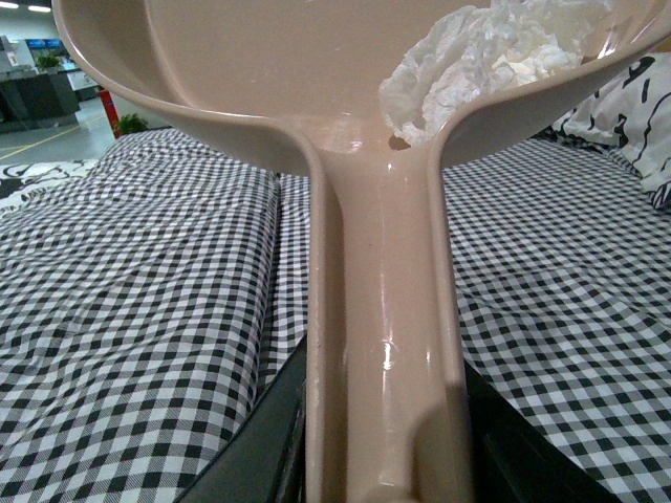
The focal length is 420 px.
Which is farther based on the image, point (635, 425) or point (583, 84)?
point (635, 425)

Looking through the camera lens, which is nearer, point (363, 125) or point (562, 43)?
point (562, 43)

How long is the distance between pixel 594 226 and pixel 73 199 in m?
0.93

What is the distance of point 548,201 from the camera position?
2.550ft

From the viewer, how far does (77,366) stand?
38.4 cm

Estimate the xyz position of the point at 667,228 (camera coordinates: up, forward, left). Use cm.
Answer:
(4.3, 62.8, -50.4)

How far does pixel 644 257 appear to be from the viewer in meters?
0.57

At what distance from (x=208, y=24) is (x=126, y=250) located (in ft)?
1.54

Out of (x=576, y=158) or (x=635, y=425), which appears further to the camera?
(x=576, y=158)

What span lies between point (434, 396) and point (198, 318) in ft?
1.29

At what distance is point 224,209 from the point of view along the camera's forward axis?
713mm

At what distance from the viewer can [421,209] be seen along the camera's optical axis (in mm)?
90

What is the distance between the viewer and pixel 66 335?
0.42 metres

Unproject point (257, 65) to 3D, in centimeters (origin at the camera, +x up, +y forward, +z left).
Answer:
(8.2, 17.7, 3.3)

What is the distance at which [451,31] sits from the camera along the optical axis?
0.465 feet

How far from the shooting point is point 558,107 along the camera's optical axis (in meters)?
0.10

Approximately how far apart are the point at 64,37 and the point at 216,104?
0.182 ft

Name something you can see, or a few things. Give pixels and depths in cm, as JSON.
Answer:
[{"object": "checked bedsheet", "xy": [136, 314], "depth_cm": 45.1}, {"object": "dustpan", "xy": [315, 63], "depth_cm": 17.3}, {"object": "trash", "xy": [482, 59], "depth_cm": 13.2}]
